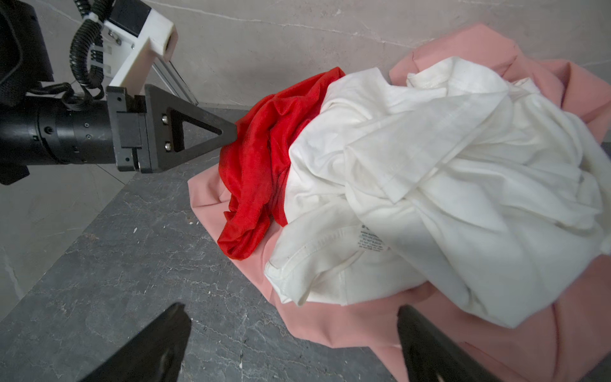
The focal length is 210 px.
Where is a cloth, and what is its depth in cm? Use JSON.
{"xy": [253, 169], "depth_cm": 22.7}
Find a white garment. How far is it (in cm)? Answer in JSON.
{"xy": [446, 161], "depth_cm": 15.7}
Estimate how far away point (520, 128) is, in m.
0.196
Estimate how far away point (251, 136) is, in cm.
22.9
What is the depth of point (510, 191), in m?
0.162
